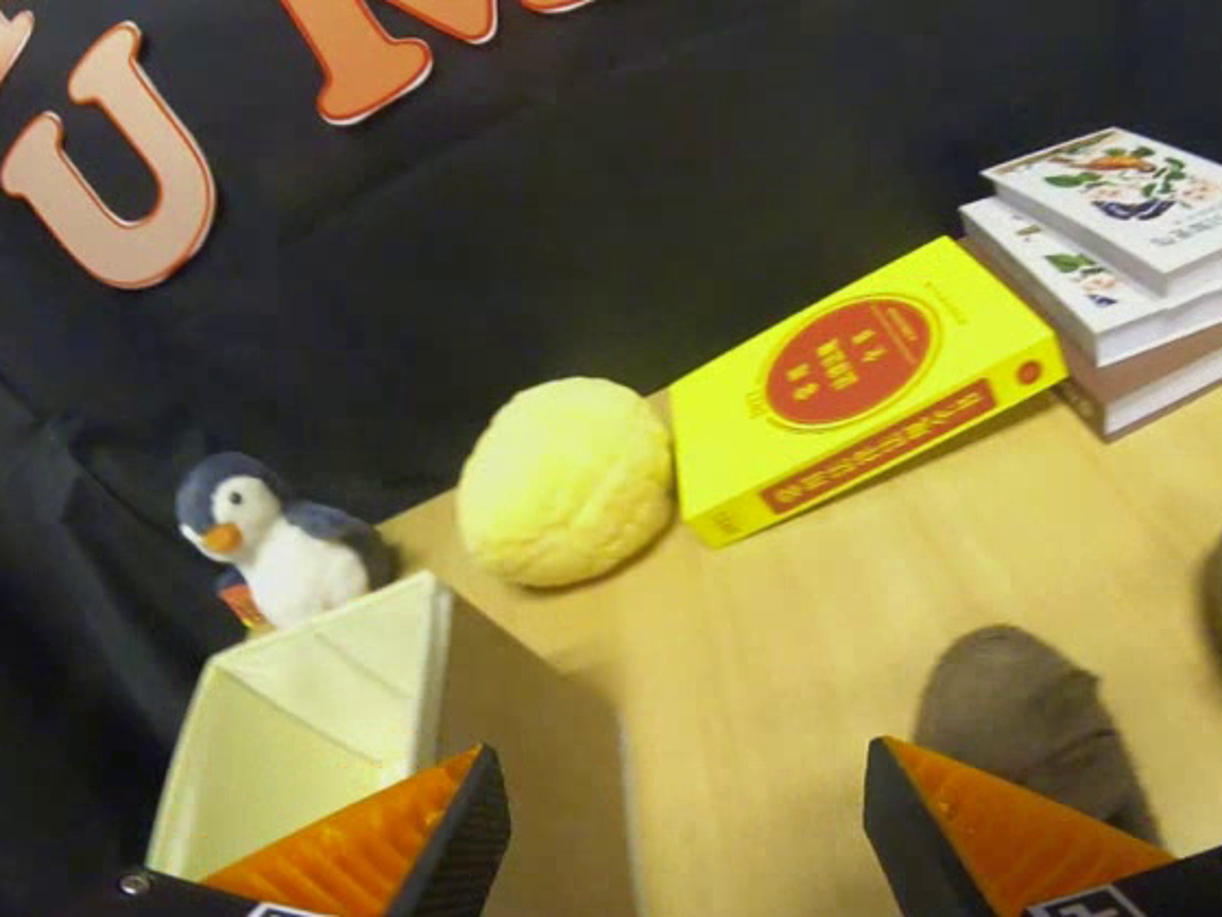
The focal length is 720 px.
**Ranking the toy penguin and the yellow book by distance from the camera, which comes out farther?**
The toy penguin.

**How long would a straight line from the toy penguin at (306, 560) to the yellow book at (917, 352) be?**
51.6 centimetres.

**Can I get the width of the yellow plush ball?**
14.1 centimetres.

